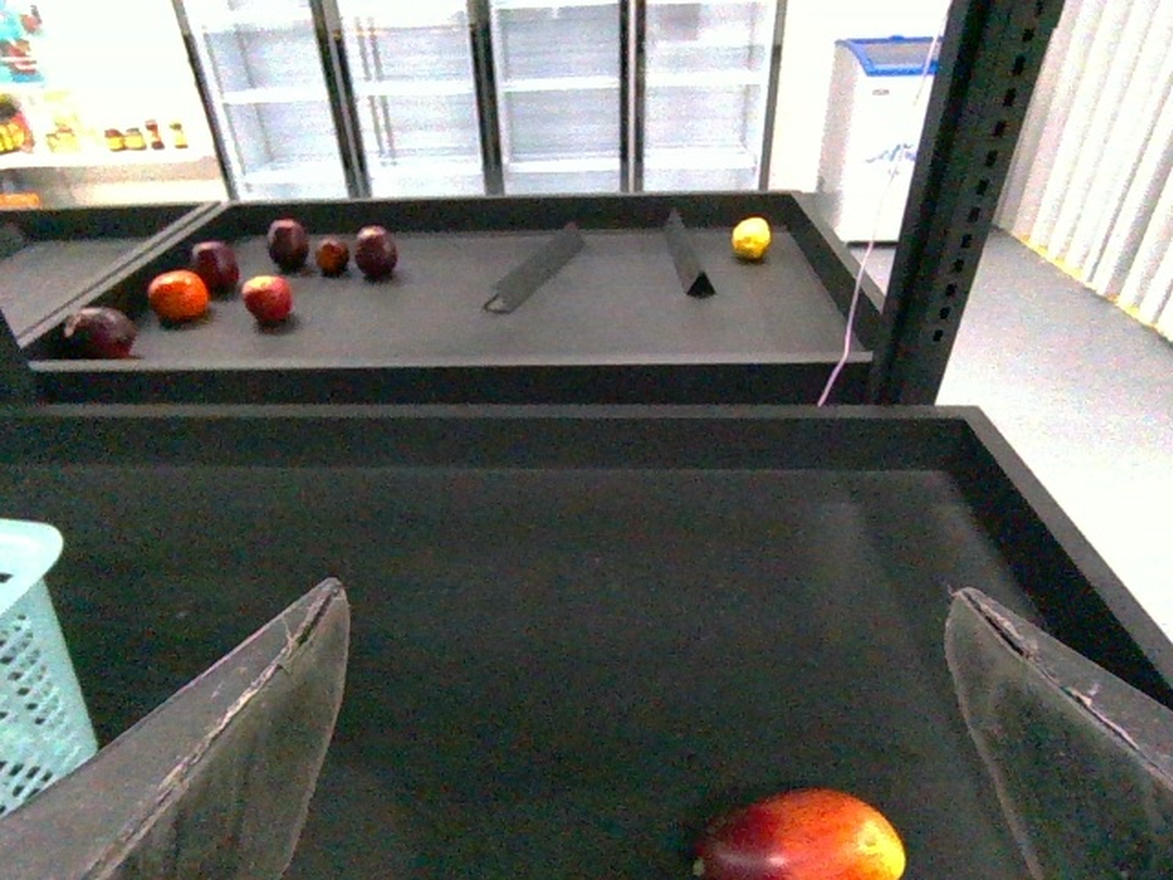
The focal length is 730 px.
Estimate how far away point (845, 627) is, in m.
0.597
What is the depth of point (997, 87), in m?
0.587
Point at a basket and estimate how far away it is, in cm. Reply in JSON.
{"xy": [46, 732], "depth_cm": 46.8}
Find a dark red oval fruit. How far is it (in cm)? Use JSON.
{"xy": [103, 334], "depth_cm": 94.9}
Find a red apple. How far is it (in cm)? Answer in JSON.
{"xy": [266, 294], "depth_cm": 105.3}
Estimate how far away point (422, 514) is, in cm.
72.3
